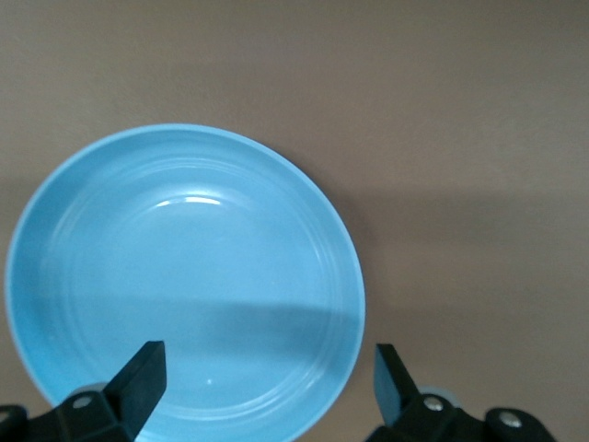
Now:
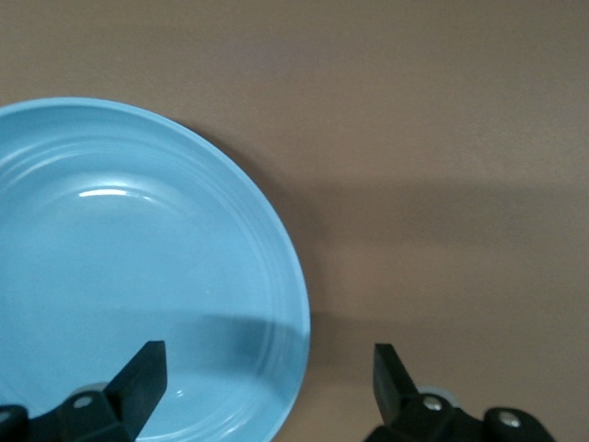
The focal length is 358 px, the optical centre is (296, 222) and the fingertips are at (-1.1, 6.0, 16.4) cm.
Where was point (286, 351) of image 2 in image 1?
[340, 333]
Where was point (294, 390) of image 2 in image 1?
[348, 366]
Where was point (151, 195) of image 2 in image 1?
[227, 202]
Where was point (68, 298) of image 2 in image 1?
[154, 290]
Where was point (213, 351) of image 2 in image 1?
[275, 334]
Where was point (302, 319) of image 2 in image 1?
[358, 306]
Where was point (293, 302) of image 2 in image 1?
[348, 292]
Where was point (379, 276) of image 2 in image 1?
[418, 269]
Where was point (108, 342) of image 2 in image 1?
[186, 327]
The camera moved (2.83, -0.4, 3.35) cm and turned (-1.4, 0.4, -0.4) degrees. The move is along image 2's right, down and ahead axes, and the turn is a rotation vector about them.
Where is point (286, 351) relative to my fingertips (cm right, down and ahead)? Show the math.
Same point in image 1: (340, 333)
Lens distortion: small
Corrected for the turn = (340, 333) rotated by (1.4, -0.4, 0.4) degrees = (336, 324)
Parallax in x = 336 - 286 = 50 px
Pixels from centre = 336 - 296 = 40 px
Depth = (focal length * move right - pixels from centre * move ahead) / parallax = (358 * 2.83 - 40 * 3.35) / 50 = (1013.14 - 134) / 50 = 879.14 / 50 = 17.6 cm
Right of the camera = (x - centre x) * depth / focal length = (286 - 296) * 17.6 / 358 = -0.5 cm
Down from the camera = (y - centre y) * depth / focal length = (351 - 222) * 17.6 / 358 = 6.3 cm
Offset = (right, down, depth) - fingertips = (-0.5, 6.3, 17.6) - (-1.1, 6.0, 16.4) = (0.6, 0.3, 1.2) cm
Between the fingers? maybe
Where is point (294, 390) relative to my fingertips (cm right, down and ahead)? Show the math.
Same point in image 1: (348, 366)
Lens distortion: small
Corrected for the turn = (348, 366) rotated by (1.4, -0.4, 0.4) degrees = (344, 356)
Parallax in x = 344 - 294 = 50 px
Pixels from centre = 344 - 296 = 48 px
Depth = (focal length * move right - pixels from centre * move ahead) / parallax = (358 * 2.83 - 48 * 3.35) / 50 = (1013.14 - 160.8) / 50 = 852.34 / 50 = 17.0 cm
Right of the camera = (x - centre x) * depth / focal length = (294 - 296) * 17.0 / 358 = -0.1 cm
Down from the camera = (y - centre y) * depth / focal length = (390 - 222) * 17.0 / 358 = 8.0 cm
Offset = (right, down, depth) - fingertips = (-0.1, 8.0, 17.0) - (-1.1, 6.0, 16.4) = (1.0, 2.0, 0.6) cm
Between the fingers? no
